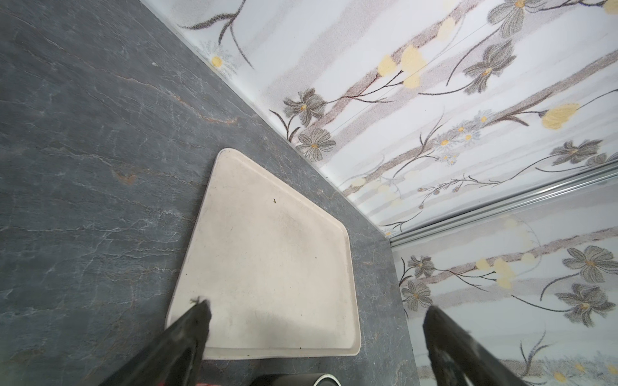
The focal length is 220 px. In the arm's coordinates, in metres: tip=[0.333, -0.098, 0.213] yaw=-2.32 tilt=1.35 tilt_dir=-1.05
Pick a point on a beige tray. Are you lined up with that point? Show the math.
Beige tray: at (267, 263)
Going straight down, the gripper lands at: (132, 353)
Gap right in the image: about 0.125 m
Gap up in the image: about 0.117 m
Image right, in the arm's axes = (cos(yaw), sin(yaw)) = (cos(-2.32), sin(-2.32)) = (-0.681, -0.732)
Image up, in the arm's axes = (-sin(yaw), cos(yaw)) = (0.732, -0.681)
Move = gap right * image right + gap up * image up = 0.125 * (-0.681, -0.732) + 0.117 * (0.732, -0.681) = (0.001, -0.171) m
New position = tip + move = (0.333, -0.098) + (0.001, -0.171) = (0.334, -0.269) m
Length of the move = sqrt(0.001^2 + (-0.171)^2) = 0.171 m
Lined up (within 0.02 m)? 0.171 >= 0.02, so no
